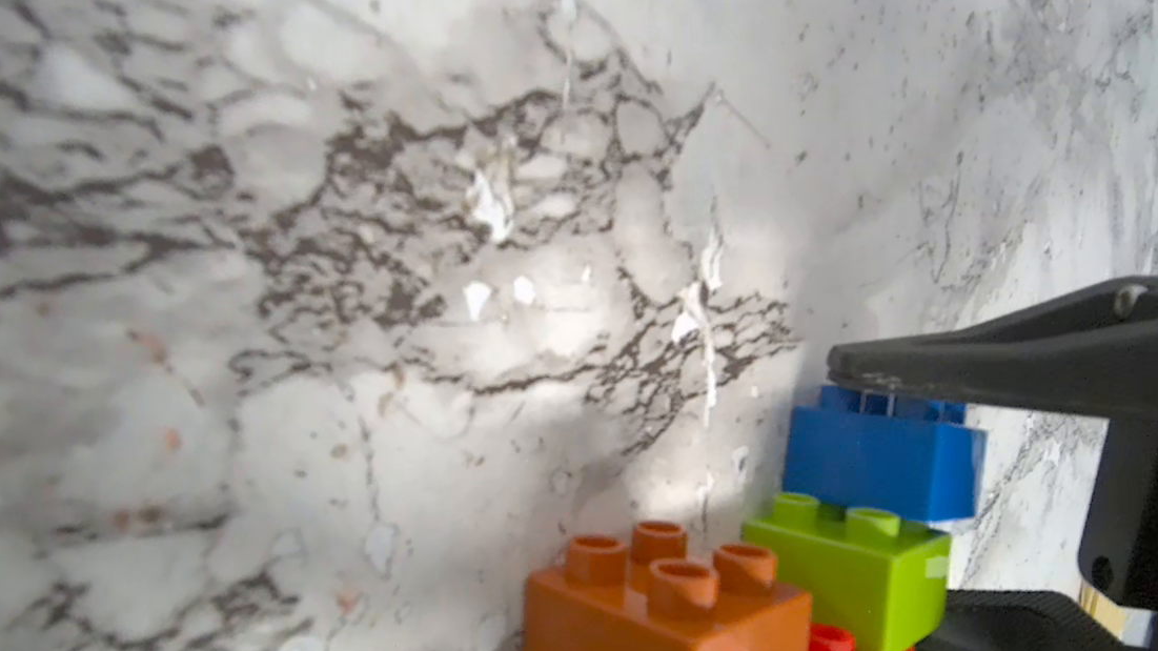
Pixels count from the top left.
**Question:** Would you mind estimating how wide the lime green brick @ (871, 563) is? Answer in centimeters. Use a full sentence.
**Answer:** The real width of the lime green brick @ (871, 563) is roughly 2.2cm.

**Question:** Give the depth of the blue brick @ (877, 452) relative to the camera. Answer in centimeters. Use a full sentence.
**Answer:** The distance from the camera to the blue brick @ (877, 452) is 14.3cm.

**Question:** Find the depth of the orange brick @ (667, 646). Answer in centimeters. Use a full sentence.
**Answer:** Seen from the camera, the orange brick @ (667, 646) lies at a depth of 9.0cm.

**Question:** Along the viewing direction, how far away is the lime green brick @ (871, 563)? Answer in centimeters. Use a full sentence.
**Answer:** From the lens, the lime green brick @ (871, 563) is about 12.9cm away.

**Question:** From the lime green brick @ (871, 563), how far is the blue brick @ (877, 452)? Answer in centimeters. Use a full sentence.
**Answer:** The Euclidean distance from the lime green brick @ (871, 563) to the blue brick @ (877, 452) measures 2.4cm.

